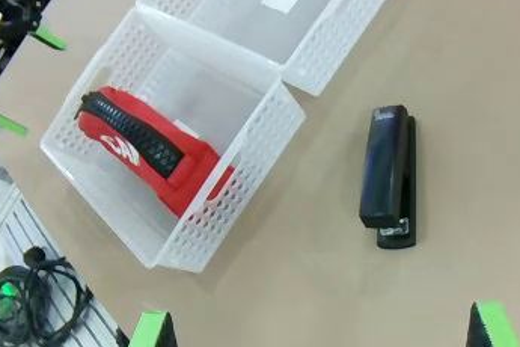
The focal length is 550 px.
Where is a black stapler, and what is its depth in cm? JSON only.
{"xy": [389, 195], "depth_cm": 41.2}
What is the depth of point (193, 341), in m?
0.505
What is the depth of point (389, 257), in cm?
45.1
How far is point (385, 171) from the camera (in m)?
0.425
